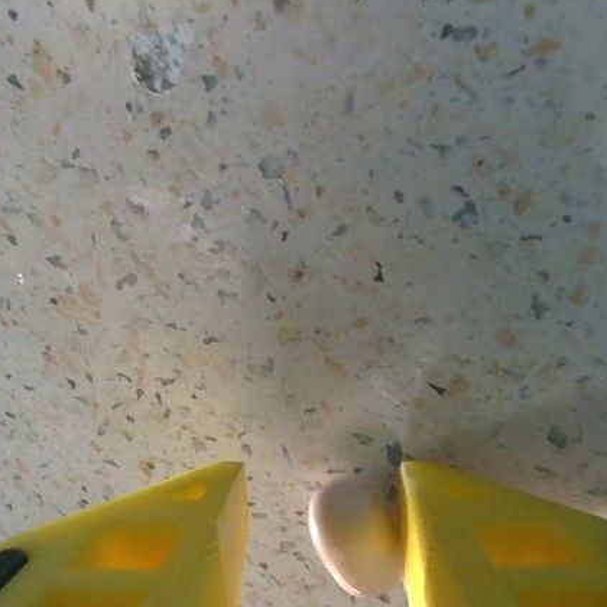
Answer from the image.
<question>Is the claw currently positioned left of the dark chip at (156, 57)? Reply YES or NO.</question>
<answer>NO.</answer>
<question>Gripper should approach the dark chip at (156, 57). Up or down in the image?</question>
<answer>Up.</answer>
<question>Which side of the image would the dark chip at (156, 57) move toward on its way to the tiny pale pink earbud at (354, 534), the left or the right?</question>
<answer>Right.</answer>
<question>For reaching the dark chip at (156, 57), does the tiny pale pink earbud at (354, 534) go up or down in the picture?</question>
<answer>Up.</answer>
